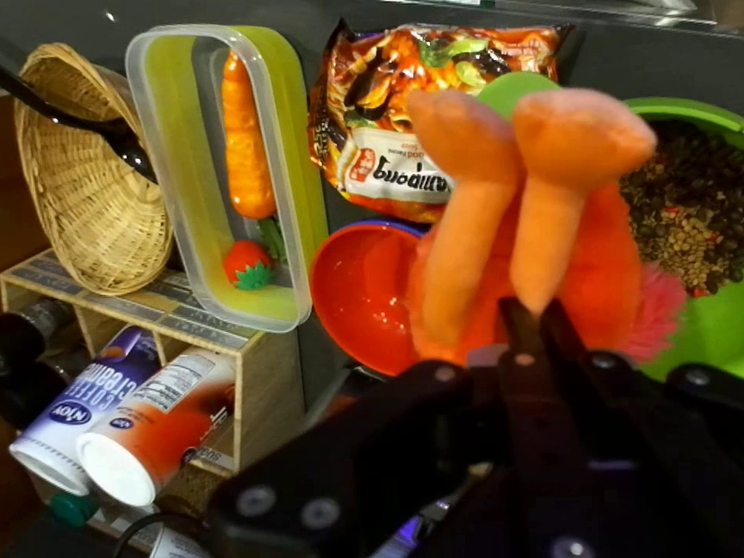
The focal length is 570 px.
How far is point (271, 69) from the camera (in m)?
0.377
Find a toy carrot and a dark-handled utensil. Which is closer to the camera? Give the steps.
Toy carrot: at (249, 183), depth ≈ 44.3 cm
Dark-handled utensil: at (115, 132), depth ≈ 49.4 cm
Compare the depths: 44.3 < 49.4
Closer to the camera: toy carrot
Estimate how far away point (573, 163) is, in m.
0.138
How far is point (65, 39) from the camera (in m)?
0.493
